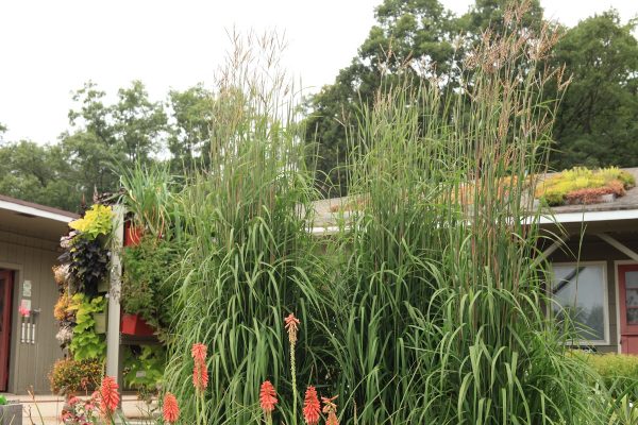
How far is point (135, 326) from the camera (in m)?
5.719
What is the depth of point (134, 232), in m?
5.750
